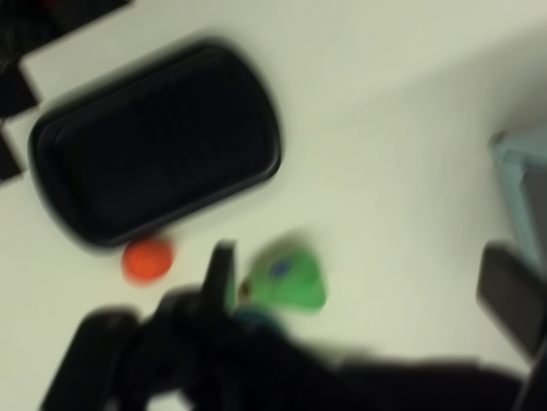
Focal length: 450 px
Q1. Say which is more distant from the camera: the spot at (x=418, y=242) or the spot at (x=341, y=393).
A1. The spot at (x=418, y=242).

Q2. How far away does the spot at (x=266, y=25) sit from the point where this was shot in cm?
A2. Around 46.9 centimeters.

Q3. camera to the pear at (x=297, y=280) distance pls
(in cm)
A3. Around 45.3 centimeters.

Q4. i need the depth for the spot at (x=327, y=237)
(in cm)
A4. Around 50.9 centimeters.

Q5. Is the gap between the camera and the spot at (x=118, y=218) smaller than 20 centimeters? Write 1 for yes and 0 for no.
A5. 0

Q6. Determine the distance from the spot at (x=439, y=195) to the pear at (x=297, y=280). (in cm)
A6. Around 18.6 centimeters.

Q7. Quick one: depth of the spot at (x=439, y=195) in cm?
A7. Around 50.0 centimeters.

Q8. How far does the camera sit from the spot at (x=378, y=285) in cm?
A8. Around 52.1 centimeters.

